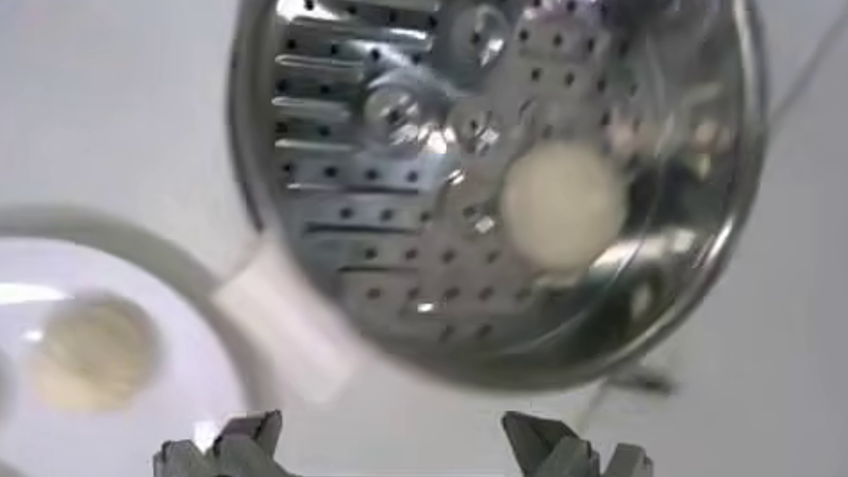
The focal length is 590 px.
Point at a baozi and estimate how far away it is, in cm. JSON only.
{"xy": [561, 200], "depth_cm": 34.4}
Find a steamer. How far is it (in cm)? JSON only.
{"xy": [379, 168], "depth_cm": 34.8}
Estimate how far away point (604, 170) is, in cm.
33.9
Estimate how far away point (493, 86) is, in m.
0.364
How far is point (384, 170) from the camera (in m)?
0.349
